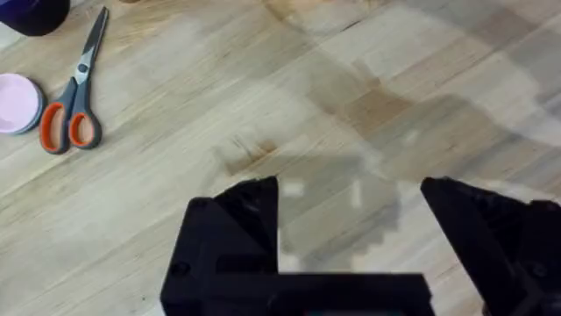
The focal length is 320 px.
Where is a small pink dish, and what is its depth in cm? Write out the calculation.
Position in the image: (16, 102)
Edges: (22, 75), (22, 132)
Span in pixels = 132 − 75 = 57 px
True span ≈ 7.6 cm
Distance = focal length × true span ÷ span in pixels = 320 × 7.6 ÷ 57 = 42.7 cm
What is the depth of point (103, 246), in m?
0.42
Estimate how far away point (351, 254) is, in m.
0.41
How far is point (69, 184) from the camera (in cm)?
42.6
